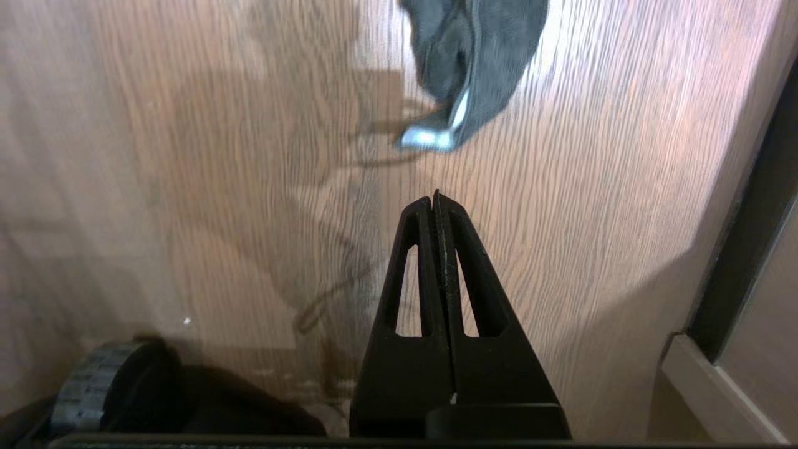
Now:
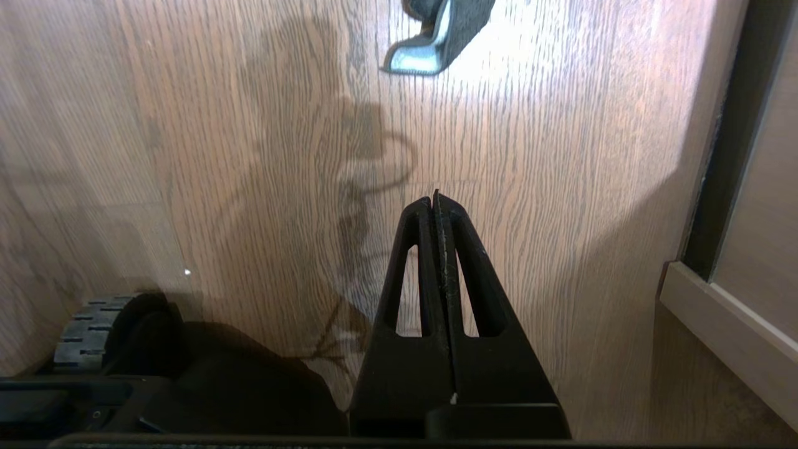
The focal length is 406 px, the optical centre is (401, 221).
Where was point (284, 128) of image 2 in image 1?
[289, 193]
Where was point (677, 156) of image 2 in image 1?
[692, 236]
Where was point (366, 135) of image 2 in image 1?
[372, 204]
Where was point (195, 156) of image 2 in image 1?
[197, 215]
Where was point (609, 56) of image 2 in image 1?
[630, 137]
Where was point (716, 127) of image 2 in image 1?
[734, 212]
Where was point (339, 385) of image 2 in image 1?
[336, 427]
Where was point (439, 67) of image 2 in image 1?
[452, 146]
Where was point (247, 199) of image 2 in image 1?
[249, 257]
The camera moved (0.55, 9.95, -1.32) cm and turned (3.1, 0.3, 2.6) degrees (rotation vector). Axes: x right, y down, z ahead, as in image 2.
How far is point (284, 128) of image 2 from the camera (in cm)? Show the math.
In image 1: (289, 193)
Lens distortion: small
With the camera's turn undone = (289, 193) rotated by (-3.1, -0.3, -2.6) degrees = (286, 220)
Parallax in y = 220 - 128 = 92 px
Pixels from centre = 220 - 221 = -1 px
Depth = (focal length · move down - pixels from centre · move ahead) / parallax = (406 · 9.95 - (-1) · (-1.32)) / 92 = (4039.7 - 1.32) / 92 = 4038.38 / 92 = 43.9 cm
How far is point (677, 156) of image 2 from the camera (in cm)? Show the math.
In image 1: (692, 236)
Lens distortion: small
With the camera's turn undone = (692, 236) rotated by (-3.1, -0.3, -2.6) degrees = (690, 245)
Parallax in y = 245 - 156 = 89 px
Pixels from centre = 245 - 221 = 24 px
Depth = (focal length · move down - pixels from centre · move ahead) / parallax = (406 · 9.95 - 24 · (-1.32)) / 89 = (4039.7 - (-31.68)) / 89 = 4071.38 / 89 = 45.7 cm
